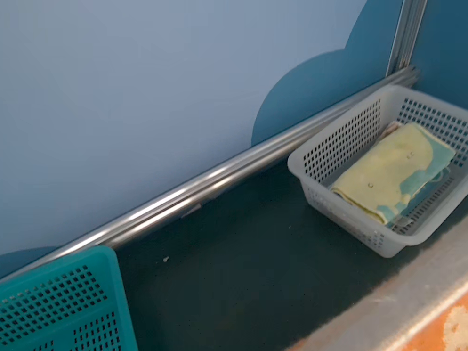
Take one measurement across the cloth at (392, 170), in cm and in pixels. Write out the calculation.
Actual size: about 11.6 cm
Edges: (371, 149), (417, 194)
Size in pixels = sqrt((417 - 371)^2 + (194 - 149)^2) = 64 px
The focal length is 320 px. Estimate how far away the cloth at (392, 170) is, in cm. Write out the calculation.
Distance = focal length * actual size / size in pixels = 320 * 11.6 / 64 = 58.0 cm
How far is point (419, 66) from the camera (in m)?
0.74
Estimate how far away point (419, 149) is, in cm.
62.3
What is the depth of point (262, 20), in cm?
50.6
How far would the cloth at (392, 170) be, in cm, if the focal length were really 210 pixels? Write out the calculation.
Distance = focal length * actual size / size in pixels = 210 * 11.6 / 64 = 38.1 cm
